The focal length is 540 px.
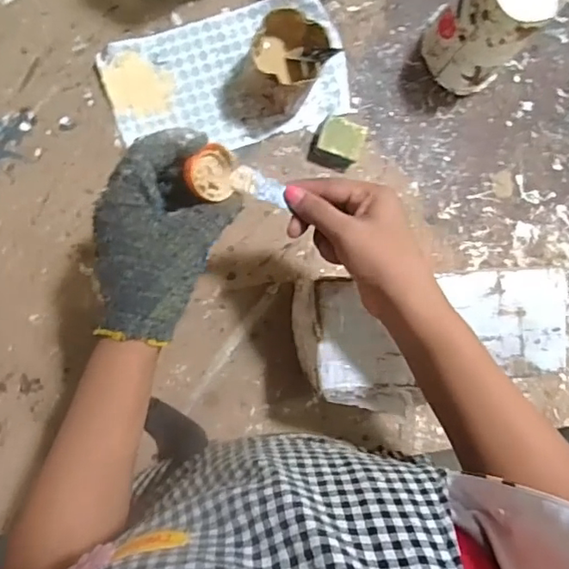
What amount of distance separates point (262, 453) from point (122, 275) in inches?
5.86

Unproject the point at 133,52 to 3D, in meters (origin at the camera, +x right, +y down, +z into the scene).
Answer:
(-0.141, -0.214, 0.522)

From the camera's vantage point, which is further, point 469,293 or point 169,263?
point 469,293

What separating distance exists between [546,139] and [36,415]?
0.588 m

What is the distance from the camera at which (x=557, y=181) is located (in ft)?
1.900

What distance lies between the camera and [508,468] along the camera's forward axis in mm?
358

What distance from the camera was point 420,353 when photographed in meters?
0.378

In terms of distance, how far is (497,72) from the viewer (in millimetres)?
576

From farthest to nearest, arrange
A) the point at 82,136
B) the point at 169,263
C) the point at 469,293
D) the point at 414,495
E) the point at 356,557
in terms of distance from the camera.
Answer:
the point at 82,136, the point at 469,293, the point at 169,263, the point at 414,495, the point at 356,557

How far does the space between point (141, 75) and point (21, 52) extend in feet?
0.360

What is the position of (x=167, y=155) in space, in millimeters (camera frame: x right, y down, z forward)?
(-79, -85, 370)

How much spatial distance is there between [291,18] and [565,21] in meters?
0.305

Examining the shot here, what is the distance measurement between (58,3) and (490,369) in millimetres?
494

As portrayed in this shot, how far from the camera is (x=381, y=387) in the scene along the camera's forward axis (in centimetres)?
44.6

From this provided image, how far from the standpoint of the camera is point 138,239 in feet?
1.188

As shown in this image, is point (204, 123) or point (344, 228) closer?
point (344, 228)

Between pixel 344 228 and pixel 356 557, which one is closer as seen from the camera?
pixel 356 557

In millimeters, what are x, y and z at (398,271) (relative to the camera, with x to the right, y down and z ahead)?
(77, -7, 366)

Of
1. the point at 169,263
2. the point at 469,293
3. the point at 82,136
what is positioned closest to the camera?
the point at 169,263

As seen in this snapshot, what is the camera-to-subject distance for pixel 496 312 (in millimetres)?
457

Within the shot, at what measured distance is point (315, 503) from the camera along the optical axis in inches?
11.16

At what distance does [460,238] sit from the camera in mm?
568

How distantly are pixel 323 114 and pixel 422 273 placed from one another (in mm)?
242
